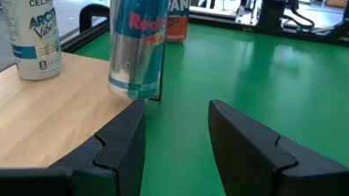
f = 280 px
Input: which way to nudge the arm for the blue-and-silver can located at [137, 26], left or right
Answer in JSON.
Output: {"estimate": "left"}
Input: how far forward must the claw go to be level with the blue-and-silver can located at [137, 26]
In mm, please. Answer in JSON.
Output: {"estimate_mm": 173}
